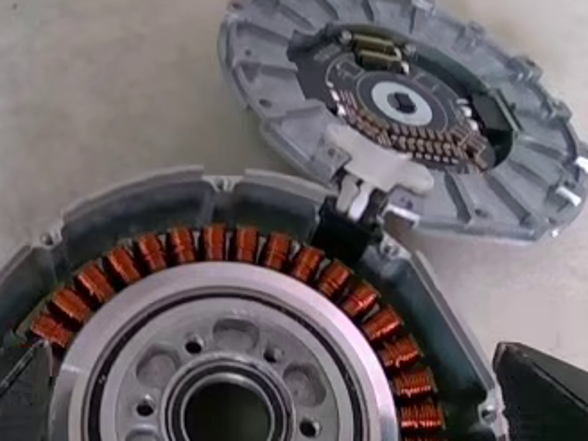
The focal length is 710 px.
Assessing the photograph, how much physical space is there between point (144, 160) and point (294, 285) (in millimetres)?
56

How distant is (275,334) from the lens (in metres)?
0.122

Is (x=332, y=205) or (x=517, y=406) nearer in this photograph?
(x=517, y=406)

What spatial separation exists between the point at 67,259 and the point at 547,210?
0.322 feet

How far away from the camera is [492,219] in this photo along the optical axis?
0.472 feet

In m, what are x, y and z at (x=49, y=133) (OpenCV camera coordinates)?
(-0.056, -0.020, 0.159)

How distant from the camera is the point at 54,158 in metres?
0.155

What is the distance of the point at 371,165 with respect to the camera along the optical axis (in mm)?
140

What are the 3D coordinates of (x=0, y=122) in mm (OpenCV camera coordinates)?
(-67, -23, 156)

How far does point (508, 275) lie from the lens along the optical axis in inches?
6.91

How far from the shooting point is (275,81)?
0.154 metres

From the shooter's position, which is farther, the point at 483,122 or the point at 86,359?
the point at 483,122

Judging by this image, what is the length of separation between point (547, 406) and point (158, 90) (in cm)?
12.0

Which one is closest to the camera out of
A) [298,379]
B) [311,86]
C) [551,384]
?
[551,384]

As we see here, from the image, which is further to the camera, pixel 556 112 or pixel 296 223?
pixel 556 112

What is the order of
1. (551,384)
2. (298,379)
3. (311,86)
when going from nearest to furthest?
(551,384), (298,379), (311,86)

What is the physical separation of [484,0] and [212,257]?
5.86 inches

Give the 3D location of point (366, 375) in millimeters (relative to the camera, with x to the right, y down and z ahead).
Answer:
(12, 26, 120)

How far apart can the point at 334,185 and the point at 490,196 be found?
0.035m

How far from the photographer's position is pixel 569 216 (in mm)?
156

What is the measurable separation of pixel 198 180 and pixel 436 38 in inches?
3.56

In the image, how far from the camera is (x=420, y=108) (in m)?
0.173

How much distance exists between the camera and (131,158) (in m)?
0.162
